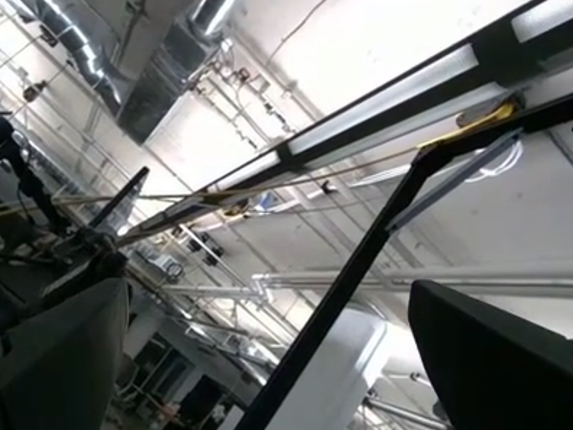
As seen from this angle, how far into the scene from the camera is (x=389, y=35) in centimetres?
209.3

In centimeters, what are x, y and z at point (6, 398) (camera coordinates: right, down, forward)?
(-3.5, 2.3, 5.5)

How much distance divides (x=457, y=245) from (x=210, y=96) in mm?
1806

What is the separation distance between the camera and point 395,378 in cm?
465.4

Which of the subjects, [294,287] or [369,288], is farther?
[294,287]

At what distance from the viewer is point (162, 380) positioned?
4514 mm

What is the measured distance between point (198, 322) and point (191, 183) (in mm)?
1629

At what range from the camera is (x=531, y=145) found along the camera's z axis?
2236 millimetres

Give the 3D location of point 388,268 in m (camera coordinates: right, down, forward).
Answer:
(0.717, 0.386, 3.482)

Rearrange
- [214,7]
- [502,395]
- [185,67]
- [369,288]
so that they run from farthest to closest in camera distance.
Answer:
[369,288], [185,67], [214,7], [502,395]

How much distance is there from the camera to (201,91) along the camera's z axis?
10.032 ft

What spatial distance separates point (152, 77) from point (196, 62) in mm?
475

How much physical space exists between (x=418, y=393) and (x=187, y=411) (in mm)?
2219

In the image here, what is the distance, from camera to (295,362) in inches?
31.38

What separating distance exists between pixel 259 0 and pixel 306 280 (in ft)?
8.000

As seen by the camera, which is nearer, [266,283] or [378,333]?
[378,333]

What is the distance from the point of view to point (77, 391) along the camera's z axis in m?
0.075

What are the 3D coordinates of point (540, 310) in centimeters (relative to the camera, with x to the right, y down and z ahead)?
(142.1, 54.2, 282.8)

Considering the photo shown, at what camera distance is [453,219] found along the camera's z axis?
2.824 meters

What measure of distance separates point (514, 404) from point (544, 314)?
10.328ft

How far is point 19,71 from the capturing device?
4.126 meters

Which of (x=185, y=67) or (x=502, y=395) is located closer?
(x=502, y=395)

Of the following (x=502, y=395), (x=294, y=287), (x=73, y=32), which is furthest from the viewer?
(x=294, y=287)
